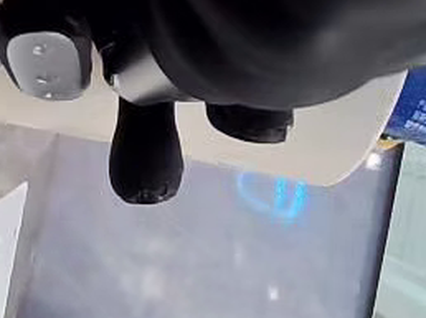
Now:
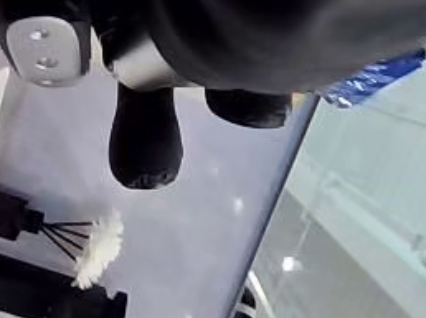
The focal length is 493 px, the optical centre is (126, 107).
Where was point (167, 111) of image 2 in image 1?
on the gripper
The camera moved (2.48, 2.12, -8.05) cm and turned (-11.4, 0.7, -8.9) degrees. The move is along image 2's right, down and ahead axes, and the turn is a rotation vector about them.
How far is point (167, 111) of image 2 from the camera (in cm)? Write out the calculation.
Same point in image 1: it moves with the camera, so can't triangulate
Depth by eye ≈ 12.2 cm
